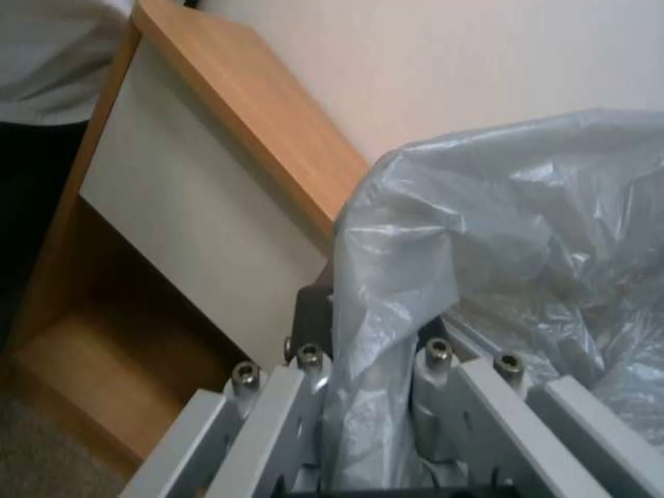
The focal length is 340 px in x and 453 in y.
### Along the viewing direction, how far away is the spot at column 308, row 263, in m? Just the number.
0.347

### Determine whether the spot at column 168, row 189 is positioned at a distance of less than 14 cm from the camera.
No

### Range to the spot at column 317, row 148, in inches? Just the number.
16.7

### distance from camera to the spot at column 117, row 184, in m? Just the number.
0.338

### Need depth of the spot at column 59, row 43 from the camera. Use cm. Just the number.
31.7

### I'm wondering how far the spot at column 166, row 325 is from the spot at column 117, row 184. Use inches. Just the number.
12.0

